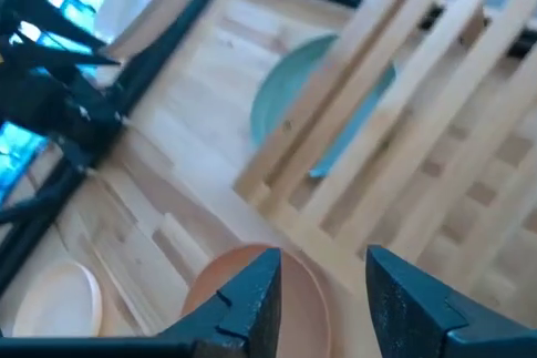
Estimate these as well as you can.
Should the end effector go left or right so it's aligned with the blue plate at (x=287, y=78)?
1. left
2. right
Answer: 1. left
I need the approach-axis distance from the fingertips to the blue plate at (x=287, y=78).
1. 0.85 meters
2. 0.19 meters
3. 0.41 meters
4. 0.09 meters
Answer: 3. 0.41 meters
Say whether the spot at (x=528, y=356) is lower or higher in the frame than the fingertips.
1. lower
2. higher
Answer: 1. lower
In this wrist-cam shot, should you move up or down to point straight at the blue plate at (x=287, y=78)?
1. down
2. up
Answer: 2. up
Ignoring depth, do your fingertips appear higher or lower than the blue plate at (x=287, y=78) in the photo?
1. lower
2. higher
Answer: 1. lower
